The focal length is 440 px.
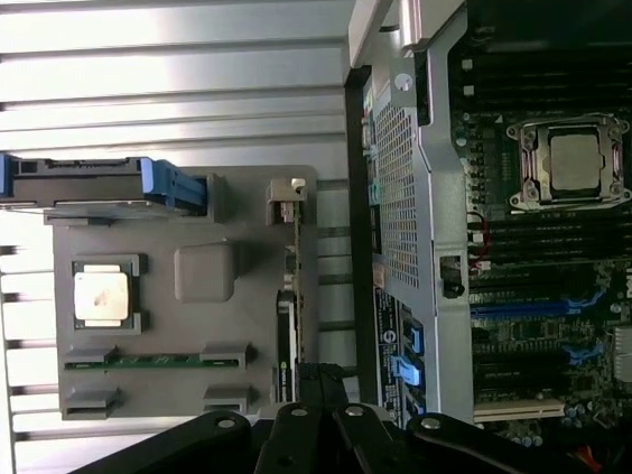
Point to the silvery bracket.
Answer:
(293, 345)

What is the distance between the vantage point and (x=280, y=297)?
30.3 cm

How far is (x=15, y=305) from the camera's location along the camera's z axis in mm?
362

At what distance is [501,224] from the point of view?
1.181 ft

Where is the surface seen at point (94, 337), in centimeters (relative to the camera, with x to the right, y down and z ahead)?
(-18.4, 8.4, 35.6)

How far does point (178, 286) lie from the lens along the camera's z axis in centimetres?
22.6

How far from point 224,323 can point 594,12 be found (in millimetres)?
350

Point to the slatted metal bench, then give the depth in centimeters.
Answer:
[167, 79], 36.7 centimeters

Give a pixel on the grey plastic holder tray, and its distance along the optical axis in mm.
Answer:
[244, 327], 367 mm

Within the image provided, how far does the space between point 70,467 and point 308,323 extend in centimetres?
24.2

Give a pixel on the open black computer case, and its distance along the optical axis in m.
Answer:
(412,191), 0.236 m

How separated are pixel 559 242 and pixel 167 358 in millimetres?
333

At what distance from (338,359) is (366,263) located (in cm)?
8.7

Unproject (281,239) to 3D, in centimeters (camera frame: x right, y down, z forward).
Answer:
(-2.9, 0.2, 36.7)

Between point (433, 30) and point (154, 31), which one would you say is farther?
point (154, 31)

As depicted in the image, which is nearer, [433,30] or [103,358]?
[433,30]

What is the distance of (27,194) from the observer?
21.0 cm

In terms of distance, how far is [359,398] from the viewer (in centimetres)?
36.5

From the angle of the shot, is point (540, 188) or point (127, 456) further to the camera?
point (540, 188)

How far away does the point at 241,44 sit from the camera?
1.212 ft

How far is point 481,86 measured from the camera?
0.356 meters
